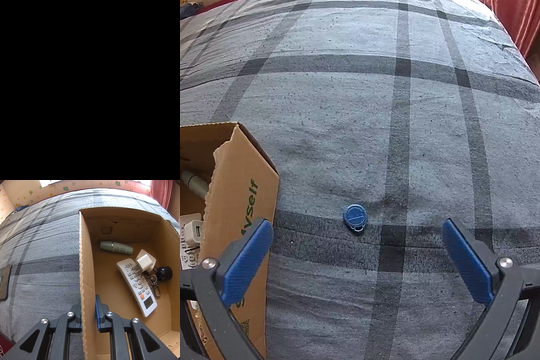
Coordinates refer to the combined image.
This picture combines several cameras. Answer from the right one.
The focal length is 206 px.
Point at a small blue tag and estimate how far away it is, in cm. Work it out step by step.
Pixel: (355, 217)
Endpoints: (349, 228), (361, 205)
Span in pixels = √((361 - 349)² + (228 - 205)²) = 26 px
Actual span ≈ 3.0 cm
Depth = focal length · actual span / span in pixels = 206 · 3.0 / 26 = 23.8 cm
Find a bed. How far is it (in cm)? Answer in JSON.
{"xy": [429, 129], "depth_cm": 28.0}
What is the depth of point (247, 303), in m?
0.142
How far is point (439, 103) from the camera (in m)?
0.302
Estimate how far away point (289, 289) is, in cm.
19.0
